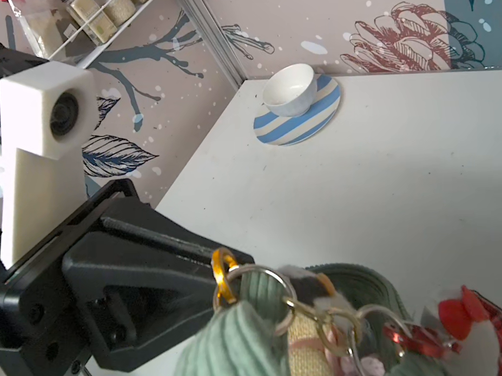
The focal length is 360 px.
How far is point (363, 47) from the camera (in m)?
0.763
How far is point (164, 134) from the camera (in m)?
0.923
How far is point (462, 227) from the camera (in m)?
0.467
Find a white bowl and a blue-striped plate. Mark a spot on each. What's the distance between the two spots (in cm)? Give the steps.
White bowl: pixel (297, 96), depth ≈ 71.0 cm
Blue-striped plate: pixel (276, 130), depth ≈ 77.8 cm
Gap across the image ≈ 6.8 cm
Depth gap = 77.8 - 71.0 = 6.8 cm
Total distance = √(gap across the image² + depth gap²) = √(6.8² + 6.8²) = 9.6 cm
